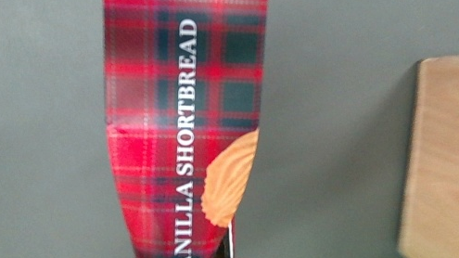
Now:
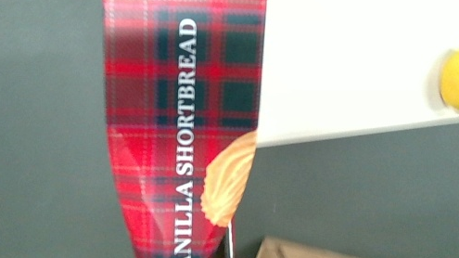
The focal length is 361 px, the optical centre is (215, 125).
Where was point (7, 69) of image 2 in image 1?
out of view
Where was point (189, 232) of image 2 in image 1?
moved
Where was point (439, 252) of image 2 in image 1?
out of view
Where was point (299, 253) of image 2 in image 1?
[456, 54]
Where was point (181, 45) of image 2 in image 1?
moved
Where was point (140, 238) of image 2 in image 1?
moved
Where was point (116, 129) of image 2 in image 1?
moved
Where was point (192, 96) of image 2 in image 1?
moved
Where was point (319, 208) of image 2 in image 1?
out of view
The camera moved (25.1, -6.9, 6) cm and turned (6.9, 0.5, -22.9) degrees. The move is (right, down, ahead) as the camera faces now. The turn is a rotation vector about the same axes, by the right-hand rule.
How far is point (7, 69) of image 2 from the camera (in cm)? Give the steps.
In image 1: out of view, so can't triangulate
Depth by eye ≈ 38.9 cm
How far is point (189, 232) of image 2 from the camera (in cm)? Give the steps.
In image 1: it moved, so can't triangulate
Depth by eye ≈ 9.0 cm
